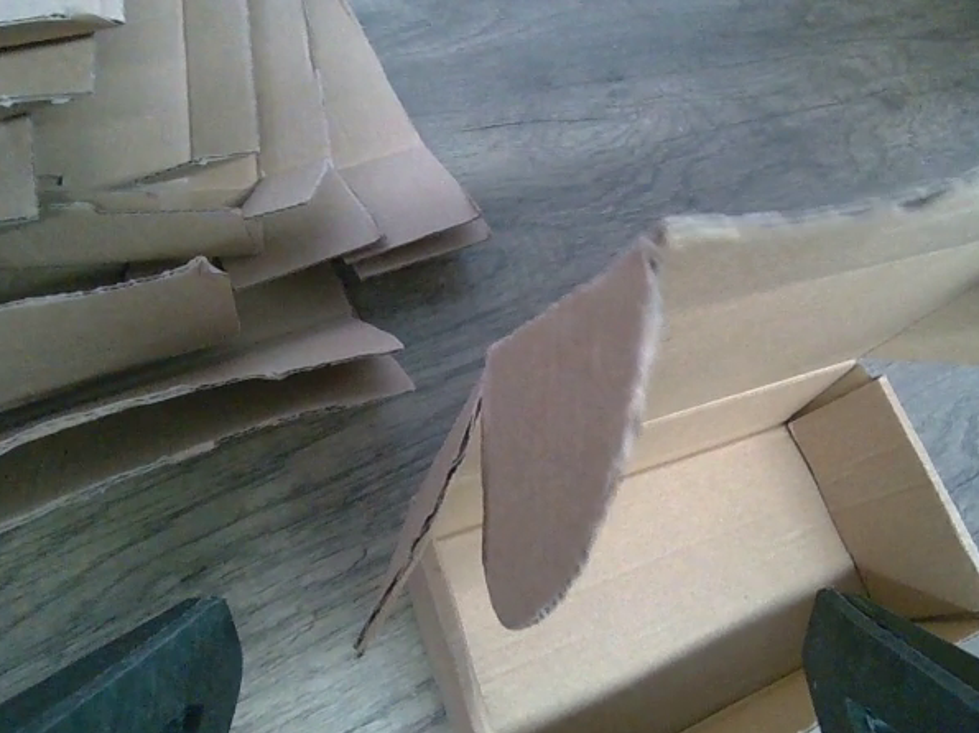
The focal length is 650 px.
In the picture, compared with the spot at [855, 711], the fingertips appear higher.
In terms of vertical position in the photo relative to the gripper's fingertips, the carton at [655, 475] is further up.
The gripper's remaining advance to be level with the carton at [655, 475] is 14.8 centimetres.
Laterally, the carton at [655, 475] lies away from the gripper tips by 5.4 centimetres to the right.
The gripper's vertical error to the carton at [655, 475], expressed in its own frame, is 6.3 centimetres down.
